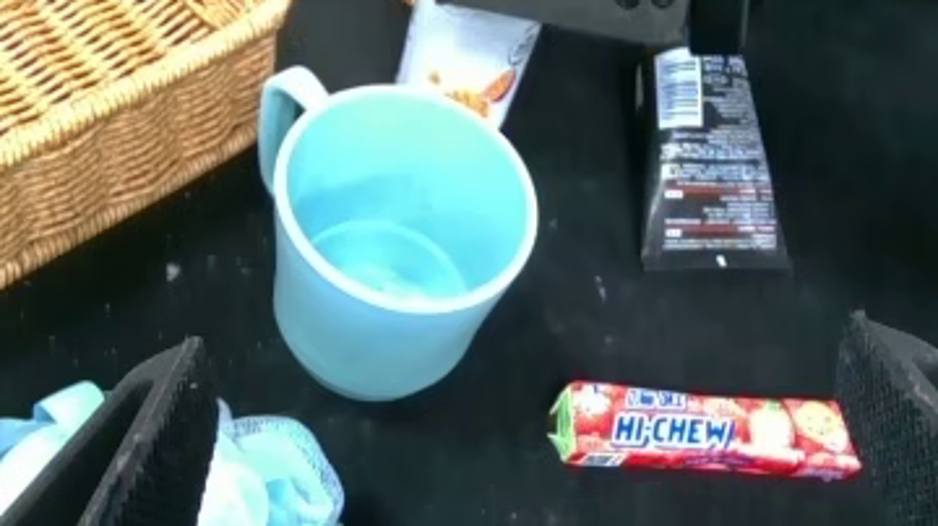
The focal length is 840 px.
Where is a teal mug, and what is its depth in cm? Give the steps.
Location: (397, 178)
Edges: (397, 87), (397, 397)
Size in the image = 397 - 87 = 310 px
Real size: about 10.4 cm
Distance from the camera = focal length * real size / size in the image = 840 * 10.4 / 310 = 28.2 cm
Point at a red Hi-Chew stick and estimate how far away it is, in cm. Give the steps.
Location: (634, 428)
Edges: (703, 469), (707, 396)
Size in the image = sqrt((707 - 703)^2 + (469 - 396)^2) = 73 px
Real size: about 2.9 cm
Distance from the camera = focal length * real size / size in the image = 840 * 2.9 / 73 = 33.4 cm
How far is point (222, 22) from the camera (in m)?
0.34
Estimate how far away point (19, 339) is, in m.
0.30
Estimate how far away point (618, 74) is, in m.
0.42
